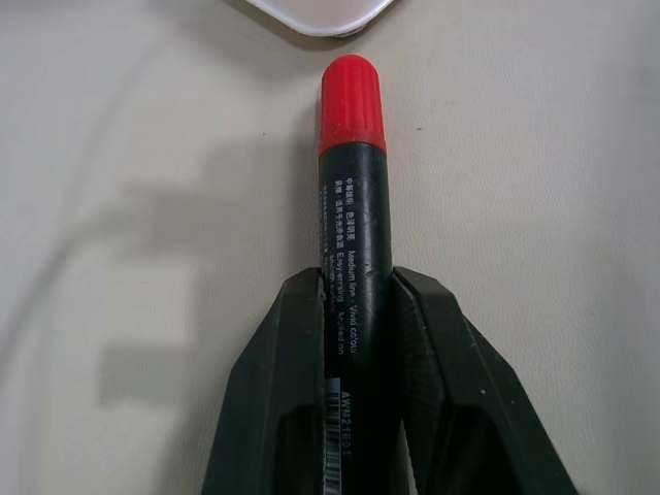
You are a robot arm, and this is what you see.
I'd like the distance from the camera to point (77, 369). A rough figure will do. Don't use digits.
Answer:
Four inches.
How far apart, point to point, are point (77, 369) and point (325, 243)? A rough figure will do. Don't use digits.
Answer:
Three inches.
Where along the depth axis is point (325, 243), counting from the camera? A rough figure will do. Don't use digits.
Answer:
Four inches.
Who's closer to the camera, point (66, 235) or point (608, 384)?
Answer:
Point (608, 384).
What's the camera's distance to point (603, 457)? A rough figure will do. Don't use digits.
Answer:
Three inches.
